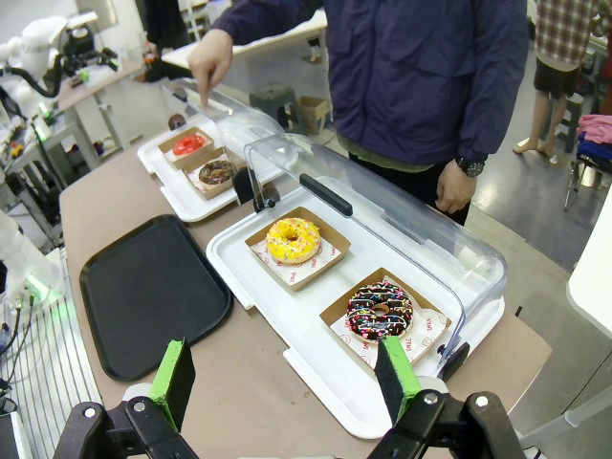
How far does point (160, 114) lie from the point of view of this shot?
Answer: I'd estimate 2.747 meters.
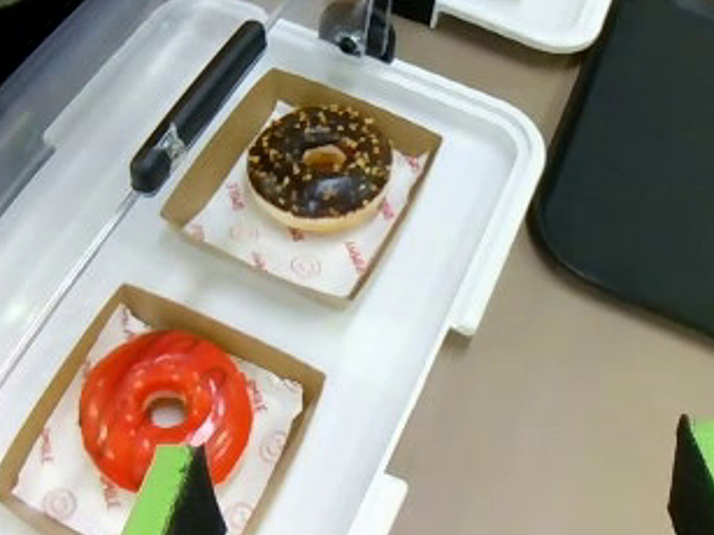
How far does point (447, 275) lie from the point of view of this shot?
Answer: I'd estimate 0.522 meters.
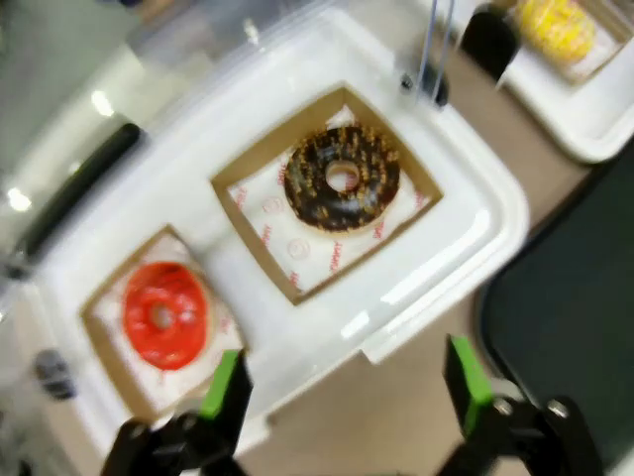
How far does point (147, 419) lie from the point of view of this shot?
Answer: I'd estimate 0.282 meters.
